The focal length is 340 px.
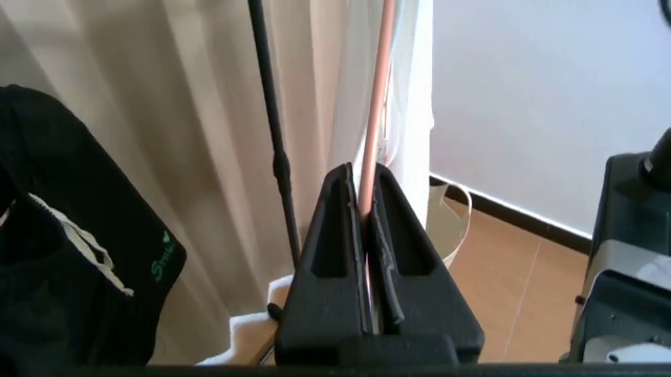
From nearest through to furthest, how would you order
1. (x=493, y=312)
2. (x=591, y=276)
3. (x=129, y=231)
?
(x=591, y=276)
(x=129, y=231)
(x=493, y=312)

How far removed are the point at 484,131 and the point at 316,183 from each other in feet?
2.399

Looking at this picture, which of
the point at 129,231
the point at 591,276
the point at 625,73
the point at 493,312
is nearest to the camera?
the point at 591,276

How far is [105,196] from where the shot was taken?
0.476m

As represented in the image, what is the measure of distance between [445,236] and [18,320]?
1224 millimetres

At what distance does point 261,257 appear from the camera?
117.4 cm

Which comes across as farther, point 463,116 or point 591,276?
point 463,116

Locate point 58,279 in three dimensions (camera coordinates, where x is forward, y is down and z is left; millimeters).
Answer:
(322, 89, 265)

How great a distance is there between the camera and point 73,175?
39.8cm

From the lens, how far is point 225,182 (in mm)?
832

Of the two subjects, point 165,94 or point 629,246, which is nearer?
point 629,246

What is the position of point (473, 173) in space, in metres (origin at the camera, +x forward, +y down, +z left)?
(1.526, -0.062, -0.631)

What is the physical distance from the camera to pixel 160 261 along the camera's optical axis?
651 millimetres

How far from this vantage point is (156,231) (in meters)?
0.639

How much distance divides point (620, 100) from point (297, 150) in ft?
3.271

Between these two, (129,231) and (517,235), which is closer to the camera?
(129,231)

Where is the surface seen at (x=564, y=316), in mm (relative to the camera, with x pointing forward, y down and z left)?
(1264, 492, -872)

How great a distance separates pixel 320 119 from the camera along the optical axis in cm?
103.6

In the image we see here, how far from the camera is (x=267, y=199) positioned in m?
1.033

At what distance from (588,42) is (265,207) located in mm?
1082

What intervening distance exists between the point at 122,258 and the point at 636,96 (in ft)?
4.491

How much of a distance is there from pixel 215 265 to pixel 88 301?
0.641m

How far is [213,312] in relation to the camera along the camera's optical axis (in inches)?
43.18
